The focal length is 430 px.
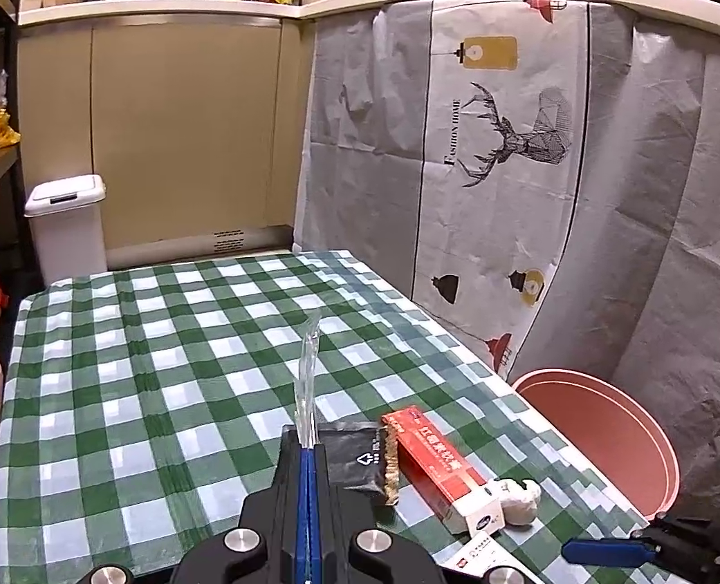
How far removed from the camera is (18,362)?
1.055 feet

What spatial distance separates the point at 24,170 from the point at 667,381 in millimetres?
1417

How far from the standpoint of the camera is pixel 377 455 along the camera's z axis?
281 millimetres

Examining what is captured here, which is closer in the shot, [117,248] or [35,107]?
[35,107]

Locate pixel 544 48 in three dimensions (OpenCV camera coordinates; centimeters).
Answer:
(29.4, -38.5, 54.1)

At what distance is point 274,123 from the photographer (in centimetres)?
122.8

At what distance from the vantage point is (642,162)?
45.3 cm

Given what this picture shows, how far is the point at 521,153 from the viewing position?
63.4 centimetres

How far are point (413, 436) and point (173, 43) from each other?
1.16 m

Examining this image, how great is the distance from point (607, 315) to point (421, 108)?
511 mm

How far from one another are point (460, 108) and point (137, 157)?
2.824 feet

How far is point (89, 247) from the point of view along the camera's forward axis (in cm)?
85.0

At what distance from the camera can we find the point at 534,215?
64.5 centimetres

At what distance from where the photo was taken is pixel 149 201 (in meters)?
1.11

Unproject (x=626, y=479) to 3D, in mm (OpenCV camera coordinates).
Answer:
(379, 238, 462)

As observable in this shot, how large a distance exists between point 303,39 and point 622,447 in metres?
1.30

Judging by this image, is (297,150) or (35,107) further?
(297,150)

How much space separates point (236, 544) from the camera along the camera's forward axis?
67mm

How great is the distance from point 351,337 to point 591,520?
304mm

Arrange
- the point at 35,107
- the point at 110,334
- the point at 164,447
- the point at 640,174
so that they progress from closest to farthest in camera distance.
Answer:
the point at 164,447
the point at 110,334
the point at 640,174
the point at 35,107

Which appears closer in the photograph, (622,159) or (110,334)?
(110,334)

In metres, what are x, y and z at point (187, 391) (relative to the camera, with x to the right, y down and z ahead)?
(-0.150, 0.085, 0.341)

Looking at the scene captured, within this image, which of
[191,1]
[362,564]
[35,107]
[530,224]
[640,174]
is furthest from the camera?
[191,1]
